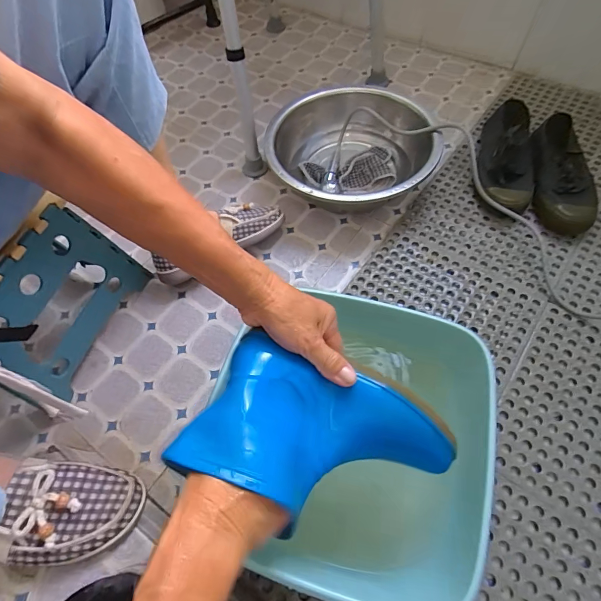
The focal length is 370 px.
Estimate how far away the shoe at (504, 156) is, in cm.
70.5
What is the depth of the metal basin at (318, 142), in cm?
72.9
